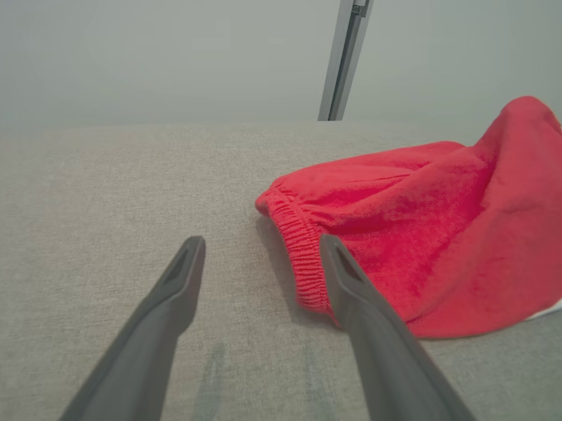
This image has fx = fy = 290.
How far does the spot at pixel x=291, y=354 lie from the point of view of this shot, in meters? 0.148 meters
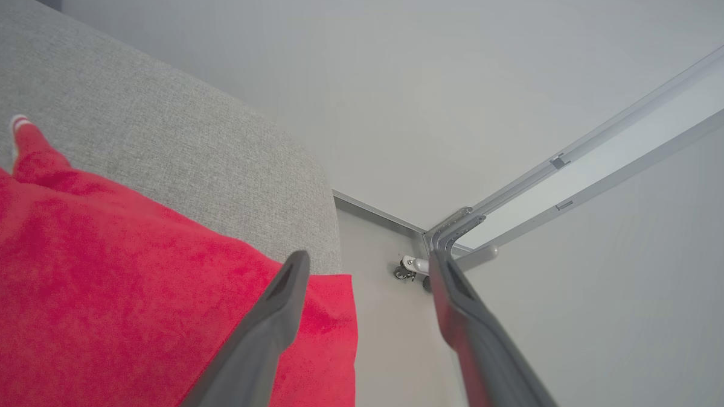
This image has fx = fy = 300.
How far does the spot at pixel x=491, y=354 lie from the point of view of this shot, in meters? 0.063 meters
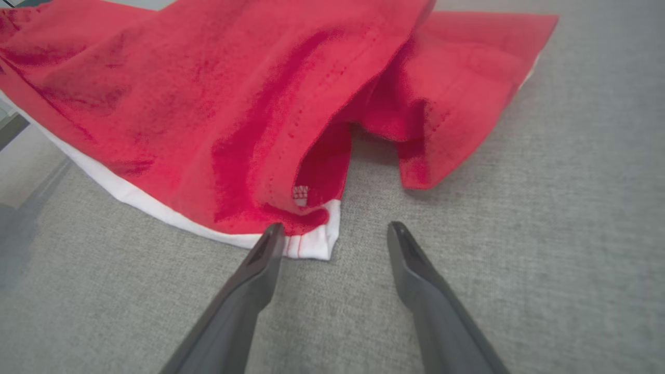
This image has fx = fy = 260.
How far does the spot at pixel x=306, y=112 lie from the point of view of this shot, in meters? 0.091 meters
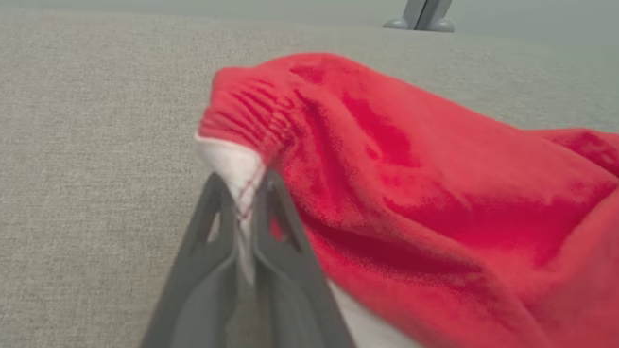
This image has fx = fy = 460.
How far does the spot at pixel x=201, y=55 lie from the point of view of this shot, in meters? 0.292 meters
